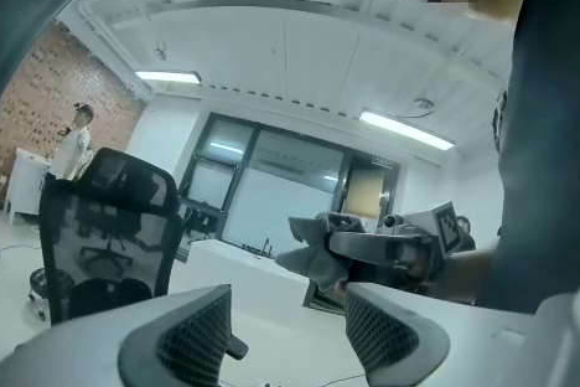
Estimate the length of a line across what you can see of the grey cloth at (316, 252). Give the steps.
Real size: about 7.3 cm
Opposite edges: (308, 277), (330, 213)
Apparent size = sqrt((330 - 308)^2 + (277 - 213)^2) = 68 px
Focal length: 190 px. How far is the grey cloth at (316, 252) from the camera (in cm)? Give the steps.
Distance = focal length * real size / apparent size = 190 * 7.3 / 68 = 20.4 cm
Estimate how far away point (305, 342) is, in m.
1.66
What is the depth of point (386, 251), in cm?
17.5
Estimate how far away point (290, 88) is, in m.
2.54
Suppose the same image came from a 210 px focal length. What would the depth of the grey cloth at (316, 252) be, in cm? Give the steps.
Distance = focal length * real size / apparent size = 210 * 7.3 / 68 = 22.5 cm
